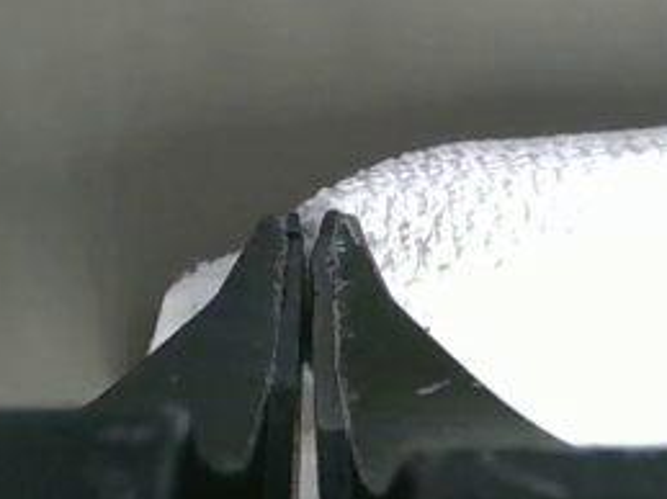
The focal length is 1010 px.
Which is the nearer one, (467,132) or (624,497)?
(624,497)

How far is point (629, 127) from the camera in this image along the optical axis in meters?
0.256

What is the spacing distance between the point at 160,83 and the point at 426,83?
0.207 ft

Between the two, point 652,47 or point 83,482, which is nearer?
point 83,482

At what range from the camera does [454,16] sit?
22.3cm

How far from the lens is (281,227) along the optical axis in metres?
0.138

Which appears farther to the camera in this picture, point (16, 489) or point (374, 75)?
point (374, 75)

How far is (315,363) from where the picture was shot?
9.5cm

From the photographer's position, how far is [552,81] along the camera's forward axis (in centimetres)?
24.1

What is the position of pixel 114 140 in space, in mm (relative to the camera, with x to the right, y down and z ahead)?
(-40, -20, 183)

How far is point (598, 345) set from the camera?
23.5 centimetres

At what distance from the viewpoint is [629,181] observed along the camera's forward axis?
215mm

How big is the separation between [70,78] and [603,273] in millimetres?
122

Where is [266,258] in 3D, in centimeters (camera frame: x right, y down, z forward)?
(-0.8, 0.1, 12.3)

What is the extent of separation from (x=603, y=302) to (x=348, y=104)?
73mm

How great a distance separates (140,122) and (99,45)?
1.6 cm

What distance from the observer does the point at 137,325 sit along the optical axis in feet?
0.622

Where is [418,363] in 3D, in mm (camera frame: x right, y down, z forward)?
(8, 10, 93)

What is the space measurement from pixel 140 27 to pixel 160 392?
0.372 feet

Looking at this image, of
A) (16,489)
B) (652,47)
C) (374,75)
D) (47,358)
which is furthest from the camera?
(652,47)

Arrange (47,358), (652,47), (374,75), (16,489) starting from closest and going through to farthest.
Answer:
1. (16,489)
2. (47,358)
3. (374,75)
4. (652,47)

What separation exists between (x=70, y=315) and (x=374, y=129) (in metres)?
0.074

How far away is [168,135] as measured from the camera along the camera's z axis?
0.189 meters
